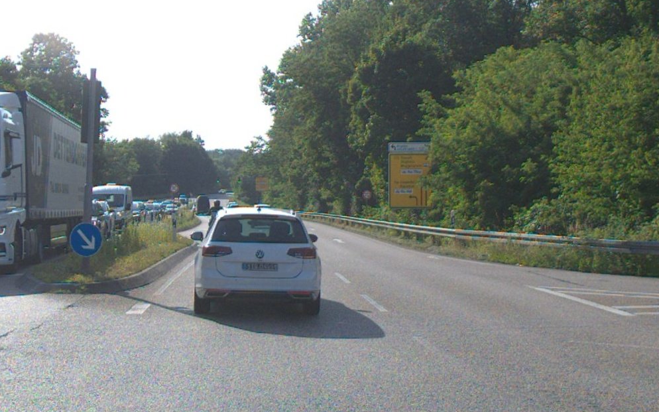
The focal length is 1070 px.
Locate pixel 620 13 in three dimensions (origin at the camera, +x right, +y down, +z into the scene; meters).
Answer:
(15.24, -9.65, 57.53)

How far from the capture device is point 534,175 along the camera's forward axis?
140ft

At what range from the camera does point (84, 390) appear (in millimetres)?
8421

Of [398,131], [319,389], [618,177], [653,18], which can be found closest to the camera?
[319,389]

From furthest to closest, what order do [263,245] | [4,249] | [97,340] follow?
[4,249], [263,245], [97,340]

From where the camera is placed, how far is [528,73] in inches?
1934

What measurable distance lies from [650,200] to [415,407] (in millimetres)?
27501

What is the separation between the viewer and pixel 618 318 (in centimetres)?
1558

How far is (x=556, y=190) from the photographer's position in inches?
1692

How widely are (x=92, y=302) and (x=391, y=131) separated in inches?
2208

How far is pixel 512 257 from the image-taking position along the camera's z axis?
31627 millimetres

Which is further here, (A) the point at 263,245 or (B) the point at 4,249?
(B) the point at 4,249

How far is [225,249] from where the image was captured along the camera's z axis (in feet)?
44.8

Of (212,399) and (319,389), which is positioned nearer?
(212,399)

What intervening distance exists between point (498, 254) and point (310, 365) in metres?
22.8

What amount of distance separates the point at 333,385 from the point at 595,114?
2978cm

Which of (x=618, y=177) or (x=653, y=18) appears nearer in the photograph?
(x=618, y=177)

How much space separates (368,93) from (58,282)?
5656 cm

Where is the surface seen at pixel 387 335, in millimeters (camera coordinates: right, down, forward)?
(676, 1446, 12669)

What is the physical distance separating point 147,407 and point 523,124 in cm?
3873

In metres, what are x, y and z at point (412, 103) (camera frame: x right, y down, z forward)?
(5.42, -6.47, 71.30)

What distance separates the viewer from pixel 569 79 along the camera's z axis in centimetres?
4554

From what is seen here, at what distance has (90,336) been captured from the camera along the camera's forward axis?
12.0 metres
